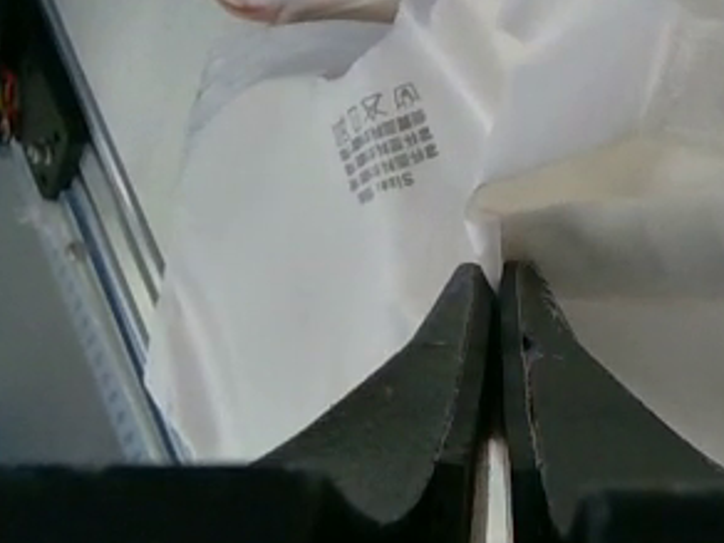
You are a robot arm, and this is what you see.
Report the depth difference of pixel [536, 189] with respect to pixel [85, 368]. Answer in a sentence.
I'd say -0.420 m.
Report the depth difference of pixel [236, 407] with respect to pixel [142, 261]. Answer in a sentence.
I'd say -0.162 m.
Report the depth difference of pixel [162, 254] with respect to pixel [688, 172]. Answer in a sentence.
I'd say 0.302 m.
